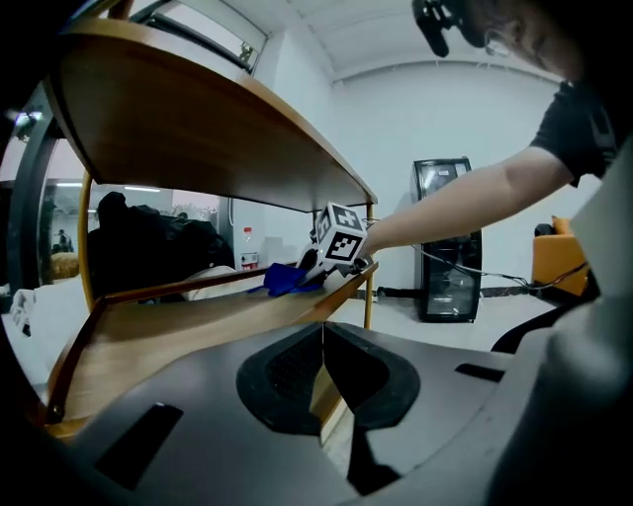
depth from camera for the spot at pixel (384, 277)
Measure in cm. Reply in plain English.

From the lens, the spot at pixel (384, 277) is about 129.5 centimetres away.

how far between the spot at pixel (350, 307) and the spot at pixel (430, 193)
Measure in cm. Reply in plain English.

The estimated distance from the spot at pixel (430, 193) to the spot at pixel (350, 307) is 101.8 centimetres.

Estimate the distance between the camera and the spot at pixel (430, 193). Measure in cm. Reply in plain English.

The spot at pixel (430, 193) appears at a camera distance of 76.7 centimetres.

Which of the spot at pixel (198, 162) and the spot at pixel (345, 319) is the camera farther from? Reply in plain English.

Comparing the spot at pixel (345, 319) and the spot at pixel (198, 162), the more distant object is the spot at pixel (345, 319).

I'd like to know which is nearer the camera: the spot at pixel (364, 189) or the spot at pixel (396, 267). Reply in plain English.

Between the spot at pixel (396, 267) and the spot at pixel (364, 189), the nearer to the camera turns out to be the spot at pixel (364, 189).

Would you say the spot at pixel (350, 307) sits under 230 centimetres away from the camera? Answer yes or no.

Yes

Could you work out the distance between the spot at pixel (364, 189) and the spot at pixel (198, 162) (cm)? Reply in plain English.

In the real scene, the spot at pixel (364, 189) and the spot at pixel (198, 162) are separated by 32.9 centimetres, point to point.

